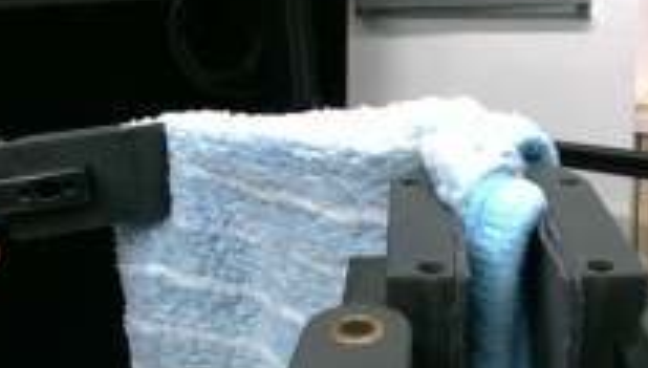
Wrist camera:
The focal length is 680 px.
What's the additional depth of the point at [268, 58] compared with the towel at [498, 256]? Answer in a sentence. I'd say 1503 millimetres.
How far back is the point at [162, 353] relative to the point at [445, 215], as seen by the camera? Tell me briefly. 105 millimetres behind.
The point at [630, 108]: less than 600 millimetres from camera? no
Check which of the point at [14, 130] and the point at [338, 250] is farther from the camera. Answer in a sentence. I think the point at [14, 130].
depth of the point at [564, 306]
Tell me briefly. Maybe 76 millimetres.
Estimate the real-world distance between the towel at [498, 256] and the point at [445, 215]. Tell me briefly. Roughly 9 millimetres.
